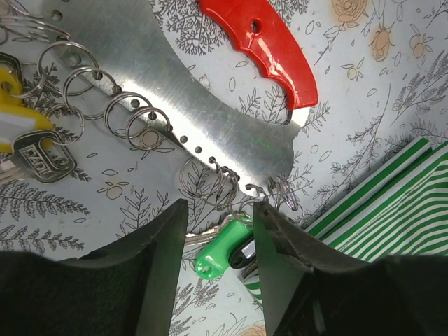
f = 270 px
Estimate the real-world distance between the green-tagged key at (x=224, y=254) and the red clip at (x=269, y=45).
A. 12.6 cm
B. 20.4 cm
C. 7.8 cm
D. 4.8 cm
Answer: A.
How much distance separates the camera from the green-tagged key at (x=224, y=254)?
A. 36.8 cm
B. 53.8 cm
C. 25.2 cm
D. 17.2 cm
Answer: D.
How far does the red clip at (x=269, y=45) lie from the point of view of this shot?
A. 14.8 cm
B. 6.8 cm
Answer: A.
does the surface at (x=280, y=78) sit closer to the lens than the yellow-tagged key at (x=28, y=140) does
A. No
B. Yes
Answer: A.
